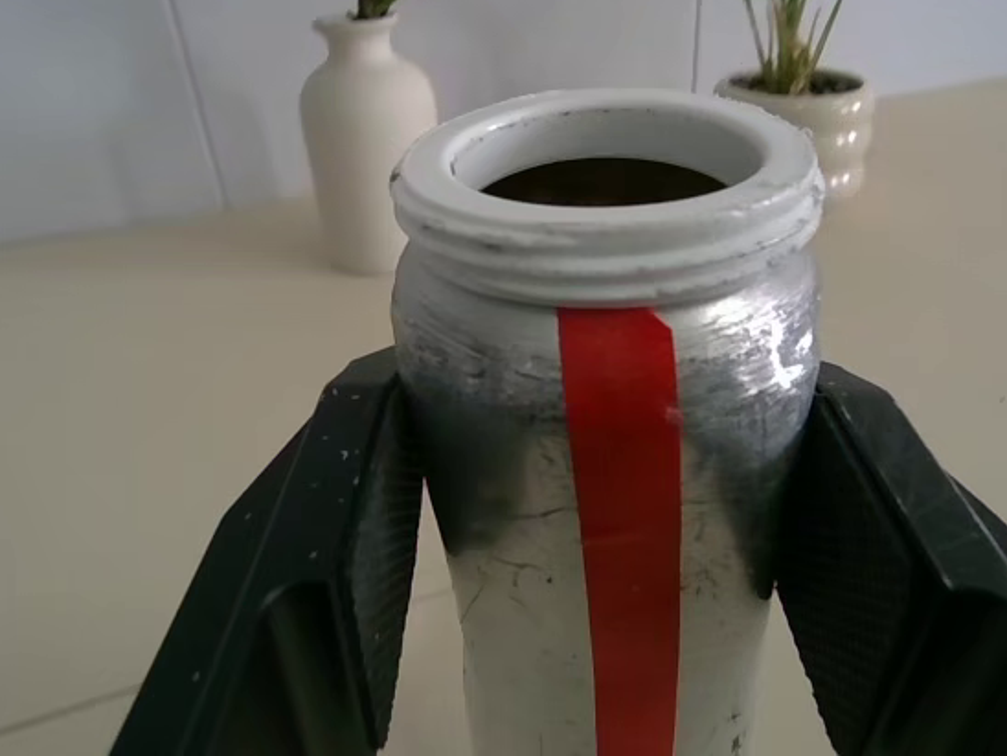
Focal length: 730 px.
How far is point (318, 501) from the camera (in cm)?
6.3
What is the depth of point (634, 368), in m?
0.062
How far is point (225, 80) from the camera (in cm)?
53.7
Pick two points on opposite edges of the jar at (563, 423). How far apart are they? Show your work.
Actual span ≈ 3.9 cm
Opposite edges: (414, 423), (802, 423)
Span in the image = 802 − 414 = 388 px
